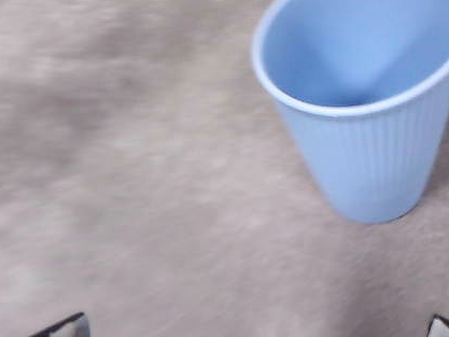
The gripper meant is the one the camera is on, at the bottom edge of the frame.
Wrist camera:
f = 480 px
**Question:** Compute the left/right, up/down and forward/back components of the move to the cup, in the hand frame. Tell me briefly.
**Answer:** Approximately 39 mm right, 48 mm up and 60 mm forward.

